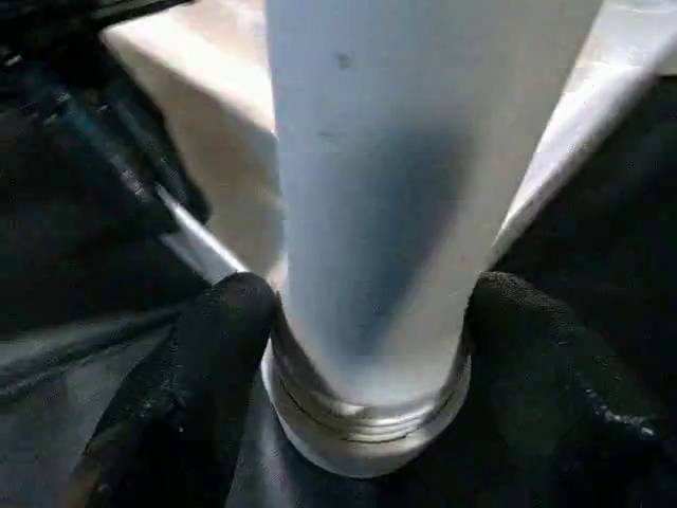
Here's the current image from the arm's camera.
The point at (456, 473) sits 0.143 m from the camera.
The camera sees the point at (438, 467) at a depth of 0.144 m.
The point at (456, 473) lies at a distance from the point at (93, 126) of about 0.182 m.
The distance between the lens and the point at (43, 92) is 0.149 m.
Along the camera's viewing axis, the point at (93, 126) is 0.155 m out.
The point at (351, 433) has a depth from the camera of 0.108 m.
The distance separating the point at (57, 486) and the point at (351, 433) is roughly 0.105 m.
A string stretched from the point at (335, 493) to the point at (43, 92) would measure 0.175 m.
